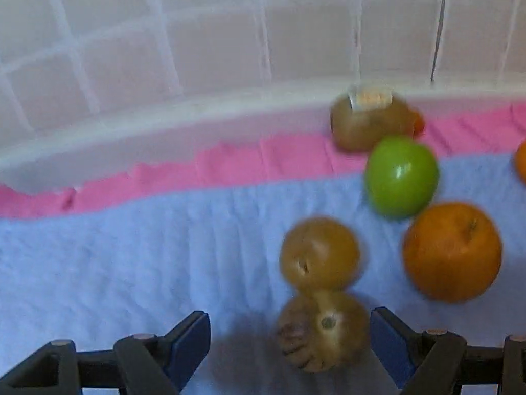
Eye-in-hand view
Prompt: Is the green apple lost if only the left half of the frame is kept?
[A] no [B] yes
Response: B

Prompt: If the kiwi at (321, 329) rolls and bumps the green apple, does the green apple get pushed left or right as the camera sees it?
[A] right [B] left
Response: A

